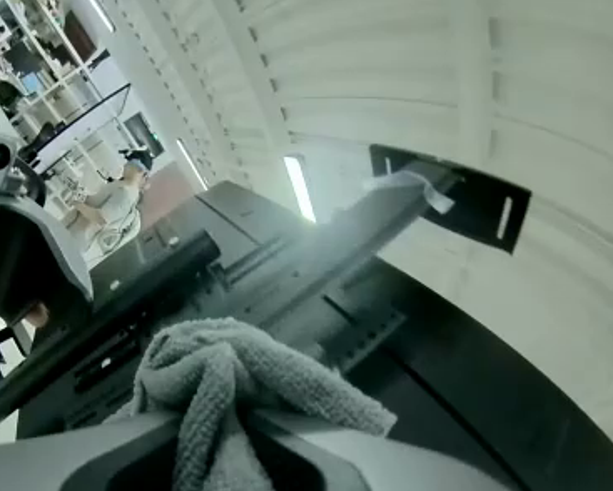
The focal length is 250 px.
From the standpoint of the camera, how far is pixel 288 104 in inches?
84.63

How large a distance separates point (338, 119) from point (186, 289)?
1928mm

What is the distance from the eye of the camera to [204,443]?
66 millimetres

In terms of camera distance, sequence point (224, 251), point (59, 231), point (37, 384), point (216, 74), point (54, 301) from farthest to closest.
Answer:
point (216, 74) > point (224, 251) > point (37, 384) > point (59, 231) > point (54, 301)

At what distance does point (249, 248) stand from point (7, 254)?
383mm

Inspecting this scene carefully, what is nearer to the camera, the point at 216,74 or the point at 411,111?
the point at 411,111

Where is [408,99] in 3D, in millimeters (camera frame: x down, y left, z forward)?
(-822, -614, 1393)

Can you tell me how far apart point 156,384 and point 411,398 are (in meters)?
0.250

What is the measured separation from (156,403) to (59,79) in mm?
5085

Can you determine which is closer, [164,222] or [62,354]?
[62,354]

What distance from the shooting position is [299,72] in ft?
5.947

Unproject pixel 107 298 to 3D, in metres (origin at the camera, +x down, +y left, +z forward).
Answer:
(0.059, 0.229, 0.227)

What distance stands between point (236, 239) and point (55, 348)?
1.208ft

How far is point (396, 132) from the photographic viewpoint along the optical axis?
5.244ft

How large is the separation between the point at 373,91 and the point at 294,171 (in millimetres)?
778

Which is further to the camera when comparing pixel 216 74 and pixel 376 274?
pixel 216 74

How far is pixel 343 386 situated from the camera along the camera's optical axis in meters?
0.089

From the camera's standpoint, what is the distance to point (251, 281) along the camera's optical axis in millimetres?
261

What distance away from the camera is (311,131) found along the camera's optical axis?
7.149 feet

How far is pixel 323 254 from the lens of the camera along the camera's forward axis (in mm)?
269

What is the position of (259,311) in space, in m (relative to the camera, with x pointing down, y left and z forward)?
(0.062, 0.042, 0.229)

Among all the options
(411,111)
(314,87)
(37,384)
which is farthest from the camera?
(314,87)

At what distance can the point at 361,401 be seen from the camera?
0.275 ft
